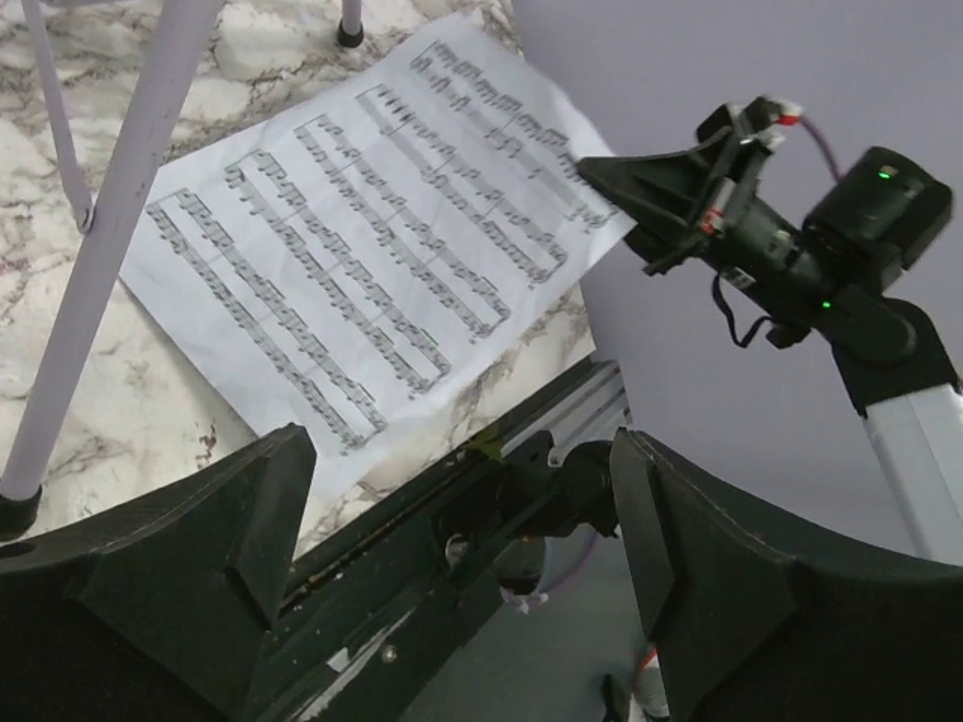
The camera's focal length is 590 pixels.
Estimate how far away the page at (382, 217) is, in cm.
40.5
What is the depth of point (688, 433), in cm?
77.1
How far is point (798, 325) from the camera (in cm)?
41.6
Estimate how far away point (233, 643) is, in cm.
10.4
